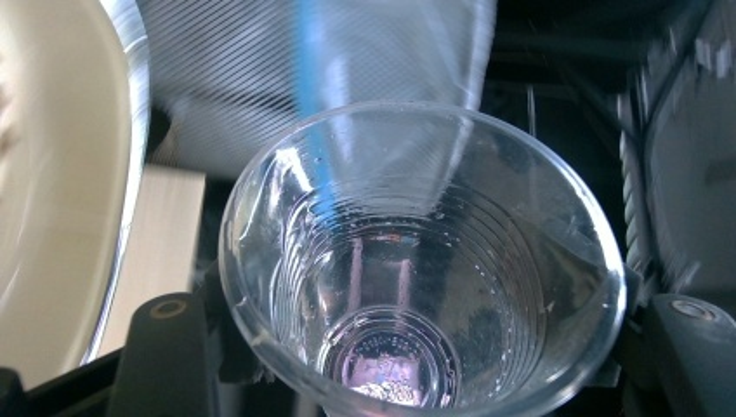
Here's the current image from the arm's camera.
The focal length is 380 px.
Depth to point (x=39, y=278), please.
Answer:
Somewhere near 11.5 cm.
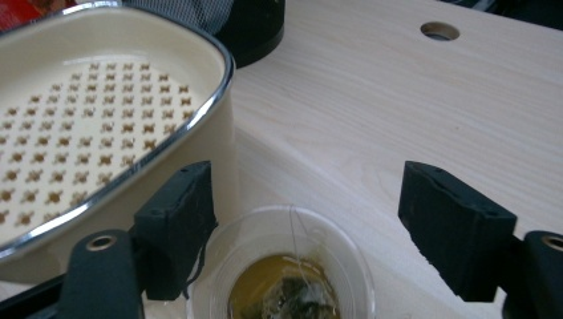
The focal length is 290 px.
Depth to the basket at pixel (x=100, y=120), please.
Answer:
Somewhere near 15.2 cm.
